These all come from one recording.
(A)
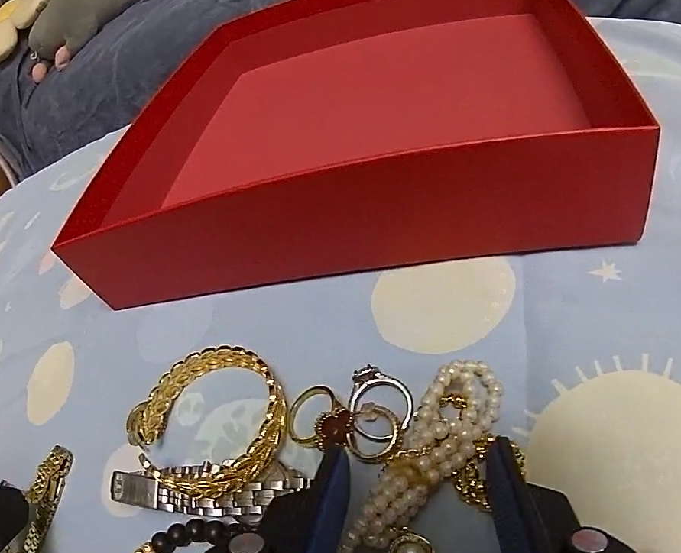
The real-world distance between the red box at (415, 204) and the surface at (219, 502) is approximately 4.4 inches.
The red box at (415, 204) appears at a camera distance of 5.8 inches.
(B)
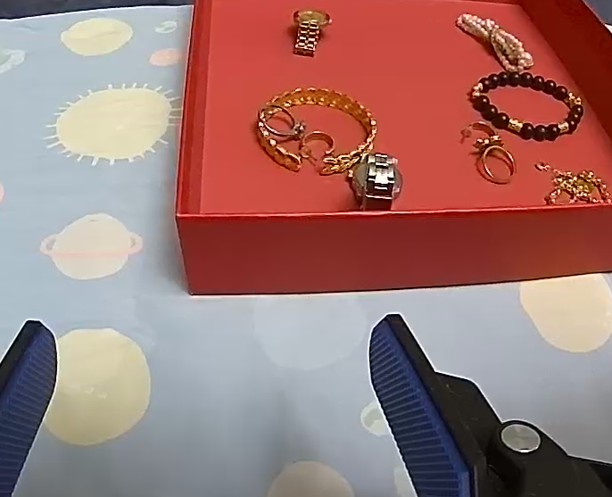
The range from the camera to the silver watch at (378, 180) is 8.5 inches.
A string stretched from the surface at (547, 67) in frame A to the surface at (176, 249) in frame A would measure 8.5 inches.
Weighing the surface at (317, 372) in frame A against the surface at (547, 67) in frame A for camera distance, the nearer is the surface at (317, 372) in frame A.
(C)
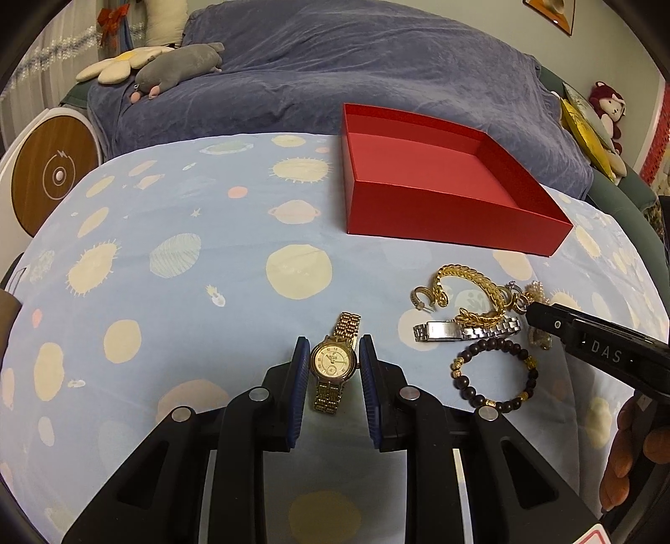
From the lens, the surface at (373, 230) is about 7.9 inches away.
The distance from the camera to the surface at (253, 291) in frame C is 6.4 inches.
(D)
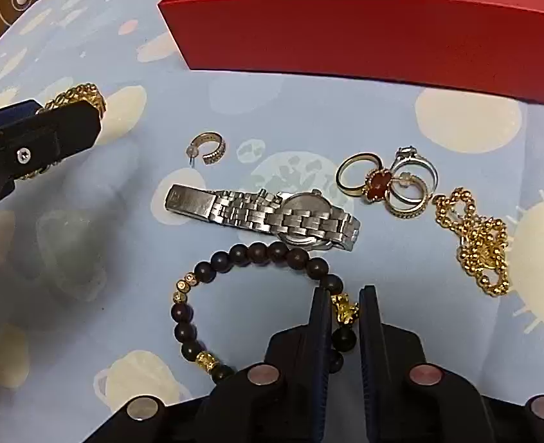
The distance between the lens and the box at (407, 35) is 5.9 inches.
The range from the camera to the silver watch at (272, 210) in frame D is 6.2 inches.
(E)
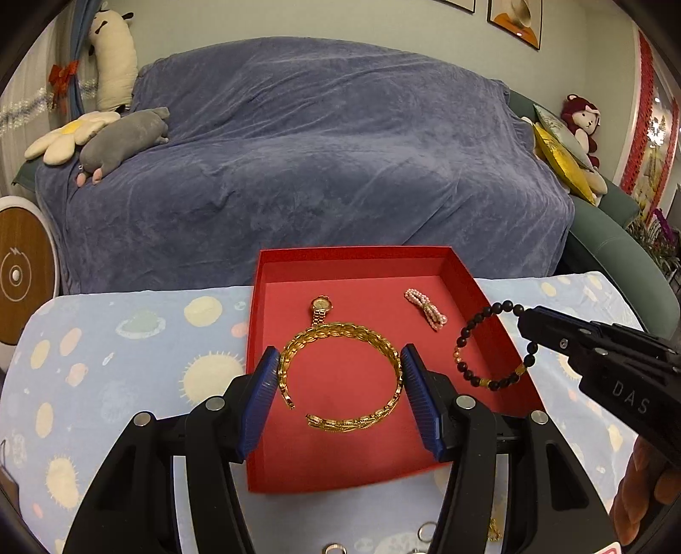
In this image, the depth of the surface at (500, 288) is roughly 13.8 inches.
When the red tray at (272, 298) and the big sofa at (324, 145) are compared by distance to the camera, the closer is the red tray.
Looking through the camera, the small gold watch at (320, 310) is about 10.7 inches away.
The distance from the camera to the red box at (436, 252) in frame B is 8.0 inches.
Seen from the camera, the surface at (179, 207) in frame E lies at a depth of 24.6 inches.
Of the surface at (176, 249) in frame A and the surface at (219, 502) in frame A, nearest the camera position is the surface at (219, 502) in frame A.
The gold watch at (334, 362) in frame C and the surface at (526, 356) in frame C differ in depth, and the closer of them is the gold watch at (334, 362) in frame C.
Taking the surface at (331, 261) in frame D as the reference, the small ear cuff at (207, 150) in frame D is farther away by 1.8 inches.
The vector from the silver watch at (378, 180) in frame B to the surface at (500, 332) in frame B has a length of 3.1 inches.
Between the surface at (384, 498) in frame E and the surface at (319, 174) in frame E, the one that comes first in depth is the surface at (384, 498) in frame E.
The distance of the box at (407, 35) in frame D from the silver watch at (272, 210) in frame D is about 3.7 inches.
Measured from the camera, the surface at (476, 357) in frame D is 4.4 inches away.
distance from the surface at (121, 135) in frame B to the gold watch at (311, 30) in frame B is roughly 5.1 inches
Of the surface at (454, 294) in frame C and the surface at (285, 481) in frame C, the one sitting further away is the surface at (454, 294) in frame C.
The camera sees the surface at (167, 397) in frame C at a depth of 4.4 inches.
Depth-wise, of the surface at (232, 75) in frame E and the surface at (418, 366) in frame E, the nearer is the surface at (418, 366) in frame E.
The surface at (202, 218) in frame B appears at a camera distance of 6.9 inches.
